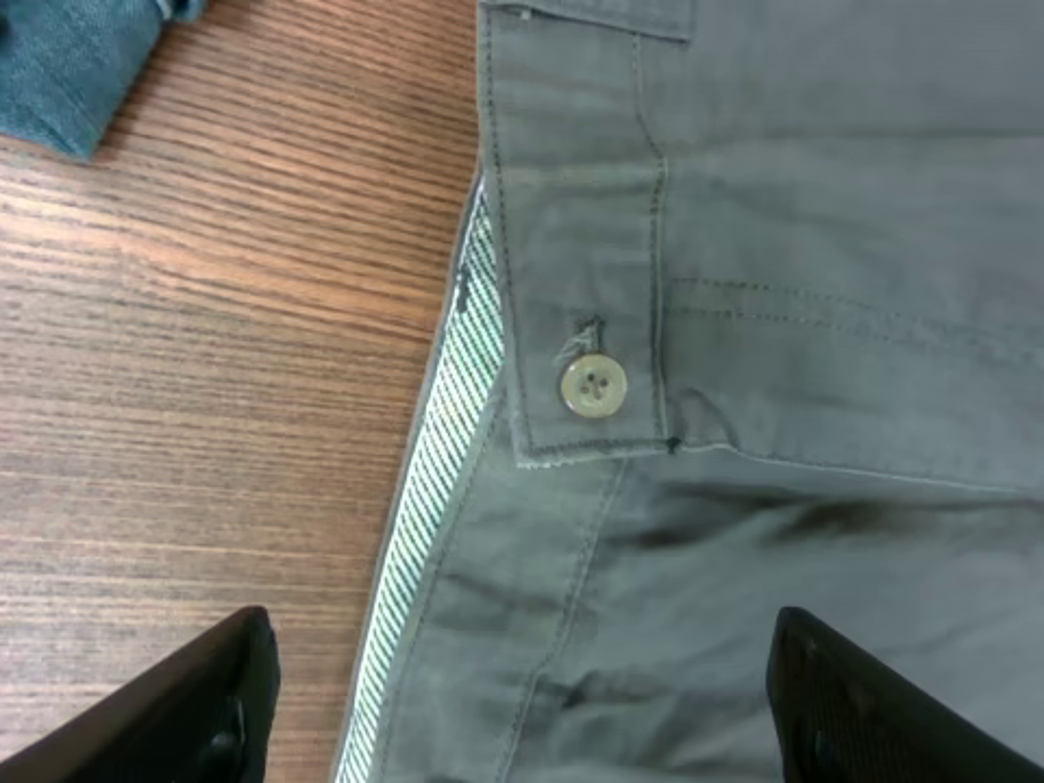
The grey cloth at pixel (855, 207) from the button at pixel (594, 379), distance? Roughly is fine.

8 cm.

